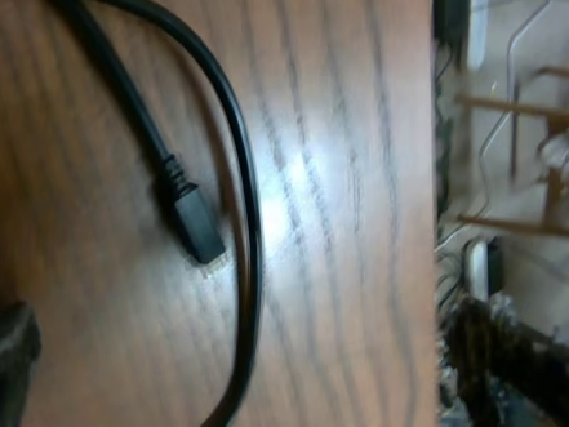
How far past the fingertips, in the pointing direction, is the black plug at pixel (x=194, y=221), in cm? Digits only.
2.7

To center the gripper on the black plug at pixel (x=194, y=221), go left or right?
left

